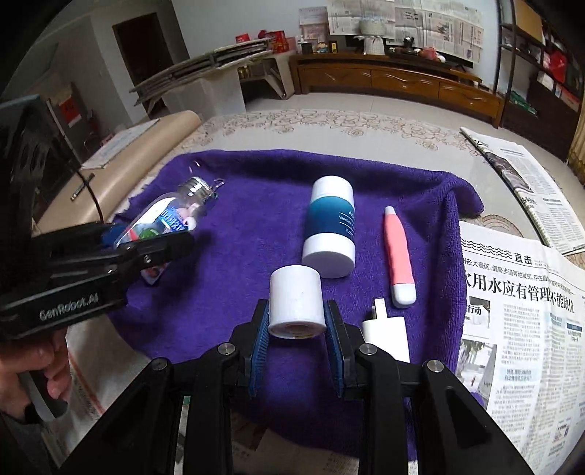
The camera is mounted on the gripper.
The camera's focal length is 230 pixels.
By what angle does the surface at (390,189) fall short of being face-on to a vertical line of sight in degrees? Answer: 71
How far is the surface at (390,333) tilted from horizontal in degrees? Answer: 1
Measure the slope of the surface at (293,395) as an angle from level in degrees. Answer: 0
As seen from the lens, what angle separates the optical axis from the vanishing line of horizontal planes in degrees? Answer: 50
